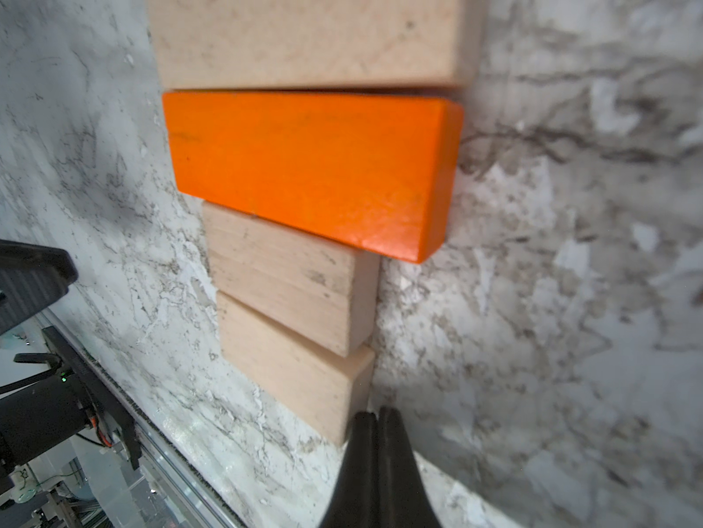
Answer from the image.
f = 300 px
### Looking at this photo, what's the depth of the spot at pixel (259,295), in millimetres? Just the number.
92

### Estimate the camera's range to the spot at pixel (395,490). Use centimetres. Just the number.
6.2

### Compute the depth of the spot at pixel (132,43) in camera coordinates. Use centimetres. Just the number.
11.8

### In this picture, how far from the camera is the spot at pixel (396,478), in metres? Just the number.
0.065

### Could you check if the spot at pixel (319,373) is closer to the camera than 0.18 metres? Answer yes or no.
yes

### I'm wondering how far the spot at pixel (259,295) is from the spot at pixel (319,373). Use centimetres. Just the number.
2.9

